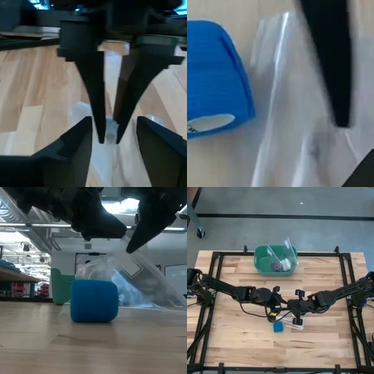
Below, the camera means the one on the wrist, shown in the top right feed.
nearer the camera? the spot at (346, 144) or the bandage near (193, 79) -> bandage near (193, 79)
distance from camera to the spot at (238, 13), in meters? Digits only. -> 0.252
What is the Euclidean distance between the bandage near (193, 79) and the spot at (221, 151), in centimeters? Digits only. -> 5.7
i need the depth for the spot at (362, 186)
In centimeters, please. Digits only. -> 7.5
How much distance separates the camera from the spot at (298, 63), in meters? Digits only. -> 0.237
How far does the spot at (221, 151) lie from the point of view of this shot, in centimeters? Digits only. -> 22.7
